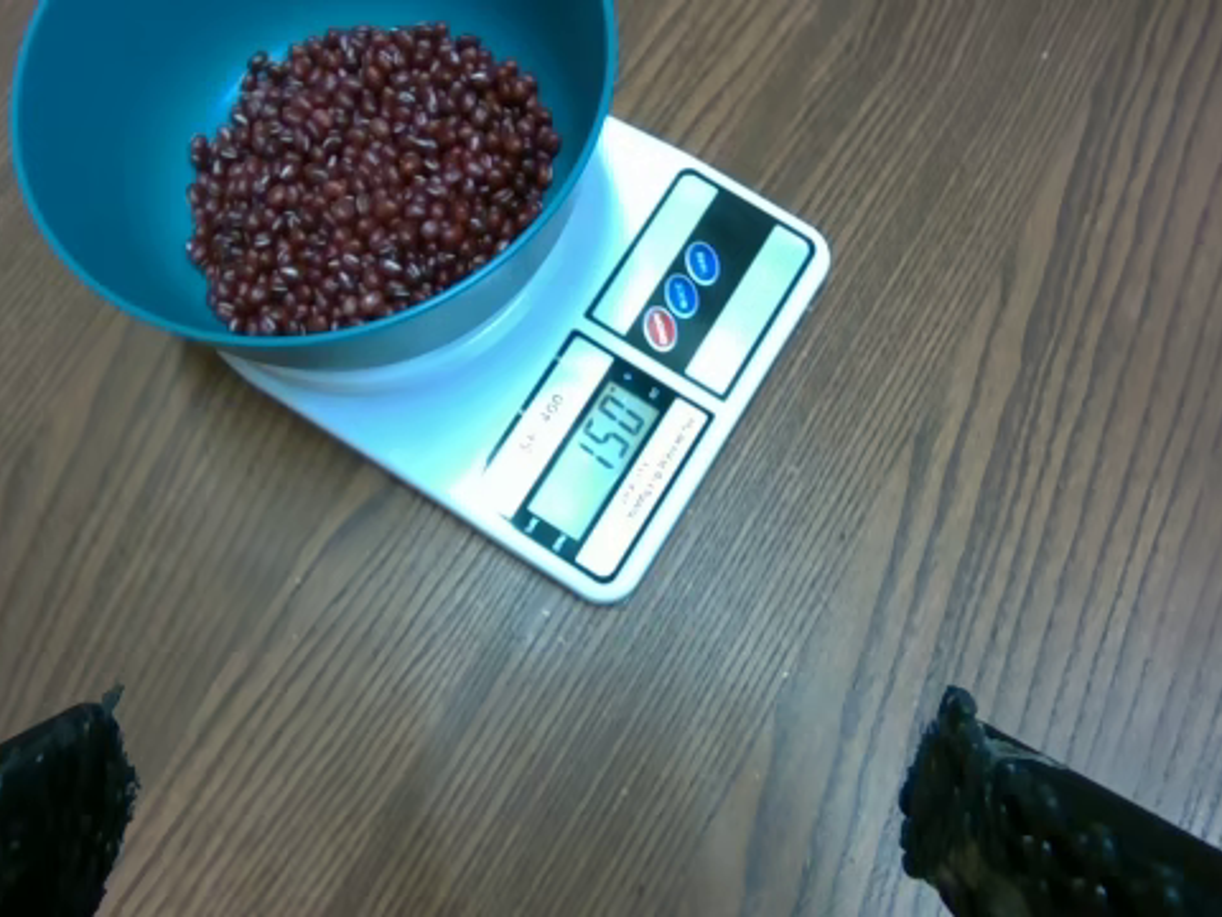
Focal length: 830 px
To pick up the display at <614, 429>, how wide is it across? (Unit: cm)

2.0

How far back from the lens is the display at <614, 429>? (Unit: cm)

27.6

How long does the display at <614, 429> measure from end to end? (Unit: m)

0.051

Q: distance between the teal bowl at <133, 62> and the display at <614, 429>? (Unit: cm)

19.4

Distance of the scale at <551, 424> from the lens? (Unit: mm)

277

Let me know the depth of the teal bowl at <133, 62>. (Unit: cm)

26.1

